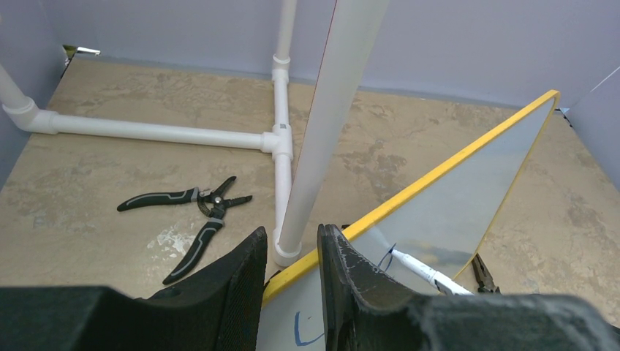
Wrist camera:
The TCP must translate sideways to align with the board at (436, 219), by 9.9 cm to the right.
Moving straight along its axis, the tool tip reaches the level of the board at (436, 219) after 5.3 cm.
